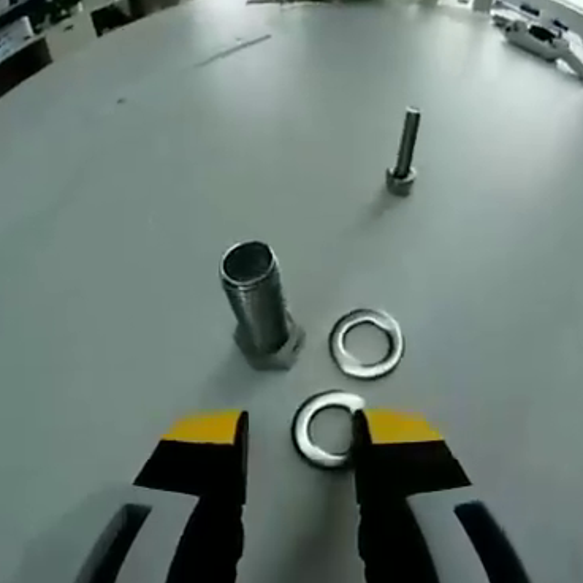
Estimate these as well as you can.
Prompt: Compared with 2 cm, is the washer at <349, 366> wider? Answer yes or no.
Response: Yes

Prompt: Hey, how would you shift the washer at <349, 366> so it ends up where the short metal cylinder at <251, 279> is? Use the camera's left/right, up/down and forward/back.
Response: Left by 3.9 cm, up by 4.2 cm, back by 4.1 cm

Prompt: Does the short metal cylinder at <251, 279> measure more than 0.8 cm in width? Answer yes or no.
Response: Yes

